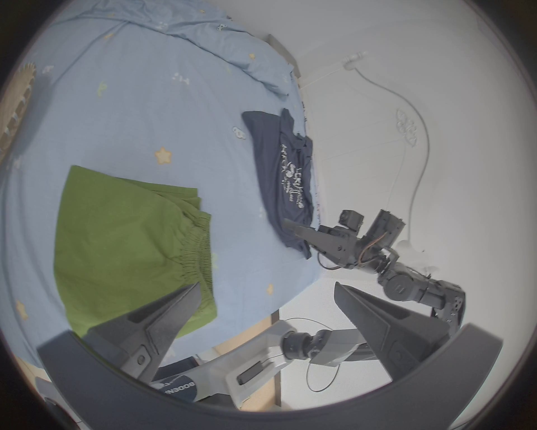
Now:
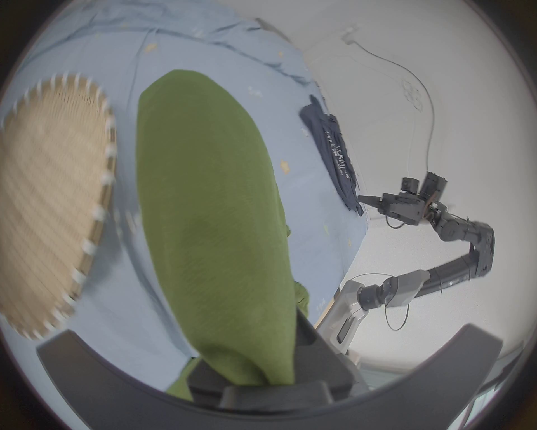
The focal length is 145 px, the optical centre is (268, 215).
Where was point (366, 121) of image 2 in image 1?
[345, 151]
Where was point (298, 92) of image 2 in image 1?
[264, 100]
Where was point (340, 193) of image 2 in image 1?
[271, 221]
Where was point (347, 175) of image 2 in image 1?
[301, 205]
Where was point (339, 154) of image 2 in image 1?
[296, 177]
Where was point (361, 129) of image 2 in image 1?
[338, 159]
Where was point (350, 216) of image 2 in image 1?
[286, 255]
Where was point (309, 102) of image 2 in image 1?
[274, 113]
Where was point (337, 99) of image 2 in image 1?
[321, 124]
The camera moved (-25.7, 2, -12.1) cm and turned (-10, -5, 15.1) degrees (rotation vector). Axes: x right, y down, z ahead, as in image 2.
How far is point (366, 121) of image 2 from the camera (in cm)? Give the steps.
Same point in image 1: (345, 151)
Lens distortion: too large to triangulate
Depth by eye ≈ 70.9 cm
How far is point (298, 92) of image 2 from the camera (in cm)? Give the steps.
Same point in image 1: (264, 100)
Lens distortion: too large to triangulate
Depth by eye ≈ 54.4 cm
